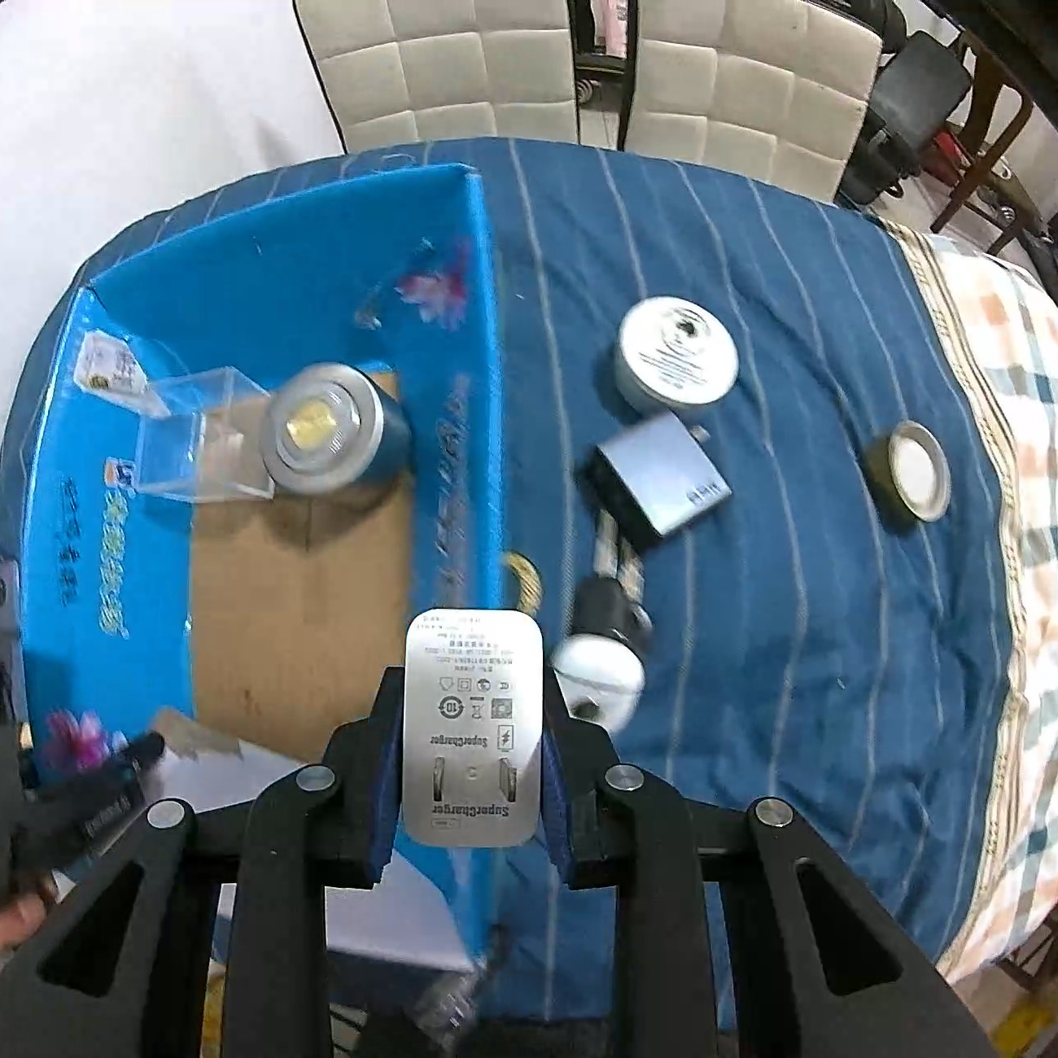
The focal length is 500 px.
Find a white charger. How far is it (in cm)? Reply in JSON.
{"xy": [474, 725], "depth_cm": 9.6}
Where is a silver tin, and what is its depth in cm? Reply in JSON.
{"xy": [325, 428], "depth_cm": 23.0}
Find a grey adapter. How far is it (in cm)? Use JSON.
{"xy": [663, 481], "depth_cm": 23.8}
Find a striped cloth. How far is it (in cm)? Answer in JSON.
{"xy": [797, 343], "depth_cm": 26.3}
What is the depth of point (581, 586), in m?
0.261
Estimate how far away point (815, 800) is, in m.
0.219
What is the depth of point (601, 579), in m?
0.258
